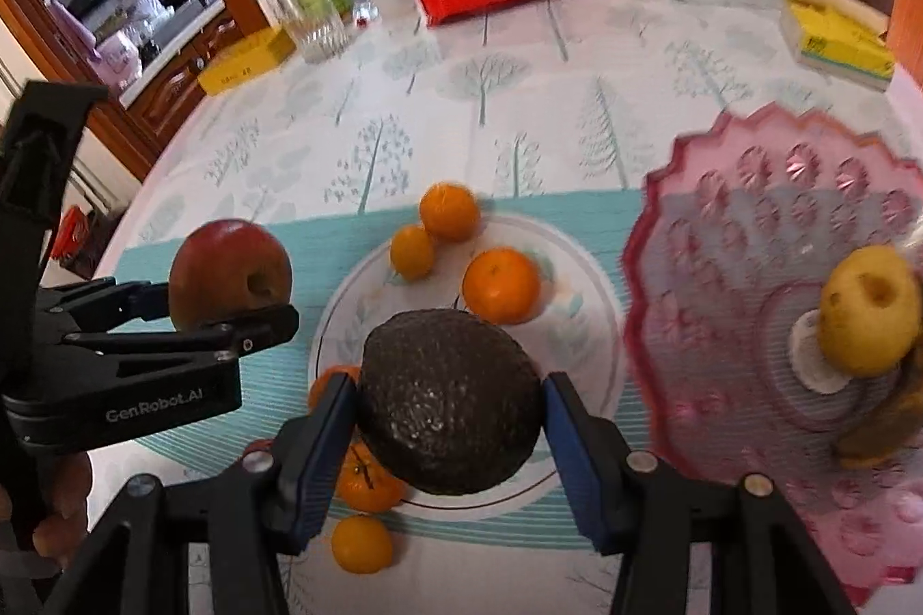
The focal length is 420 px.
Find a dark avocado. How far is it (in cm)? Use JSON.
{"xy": [450, 402], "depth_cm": 9.4}
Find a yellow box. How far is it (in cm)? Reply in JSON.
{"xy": [244, 60], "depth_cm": 58.5}
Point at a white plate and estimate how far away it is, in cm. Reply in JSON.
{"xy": [591, 279], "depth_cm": 24.9}
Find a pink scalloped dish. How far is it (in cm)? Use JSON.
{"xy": [720, 238], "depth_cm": 20.2}
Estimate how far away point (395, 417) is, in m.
0.097
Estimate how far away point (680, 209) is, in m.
0.192
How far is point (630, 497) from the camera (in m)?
0.068
